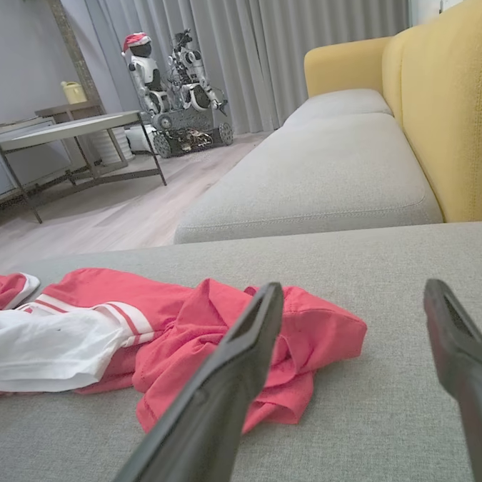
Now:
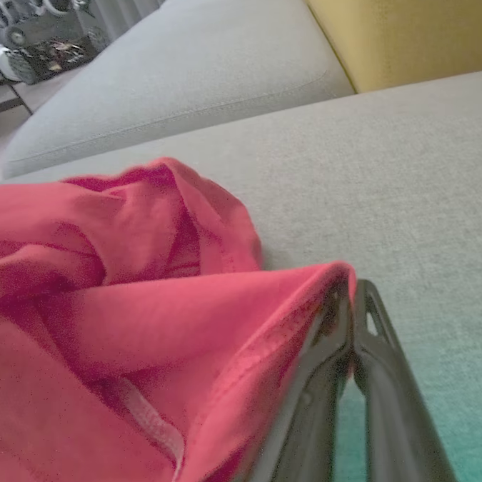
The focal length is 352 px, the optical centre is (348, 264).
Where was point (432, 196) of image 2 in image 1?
out of view
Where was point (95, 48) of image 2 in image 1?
[221, 139]
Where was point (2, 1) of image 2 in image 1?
[160, 94]
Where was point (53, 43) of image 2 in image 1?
[190, 130]
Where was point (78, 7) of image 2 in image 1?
[215, 106]
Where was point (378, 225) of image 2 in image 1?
[472, 317]
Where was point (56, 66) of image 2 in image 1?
[188, 147]
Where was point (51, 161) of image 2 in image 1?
[215, 232]
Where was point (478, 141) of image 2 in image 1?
out of view
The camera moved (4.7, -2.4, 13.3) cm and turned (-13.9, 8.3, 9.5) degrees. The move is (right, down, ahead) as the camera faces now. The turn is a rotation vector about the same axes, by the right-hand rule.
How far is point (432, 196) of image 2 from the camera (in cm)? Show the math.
Same point in image 1: out of view, so can't triangulate
Estimated depth: about 19.7 cm
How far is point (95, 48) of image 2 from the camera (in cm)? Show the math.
Same point in image 1: (221, 139)
Lens distortion: too large to triangulate
Estimated depth: about 260.0 cm
